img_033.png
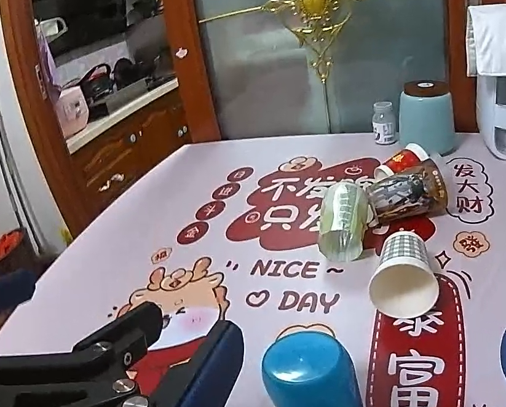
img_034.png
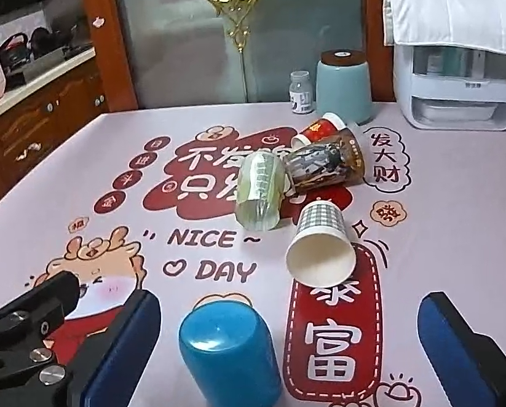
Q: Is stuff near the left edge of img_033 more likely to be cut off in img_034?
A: yes
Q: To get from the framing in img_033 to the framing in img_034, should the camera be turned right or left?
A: right
